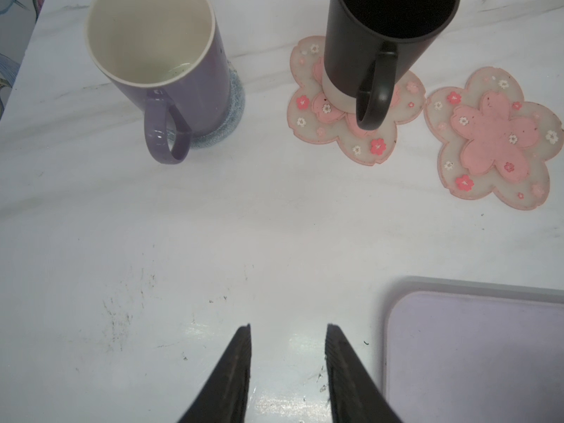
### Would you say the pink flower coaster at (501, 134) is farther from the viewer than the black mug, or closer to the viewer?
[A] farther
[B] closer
[A]

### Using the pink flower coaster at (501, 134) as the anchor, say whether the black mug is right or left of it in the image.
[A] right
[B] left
[B]

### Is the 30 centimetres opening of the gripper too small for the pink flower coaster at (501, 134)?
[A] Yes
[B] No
[B]

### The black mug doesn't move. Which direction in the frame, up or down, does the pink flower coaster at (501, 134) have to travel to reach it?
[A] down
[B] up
[B]

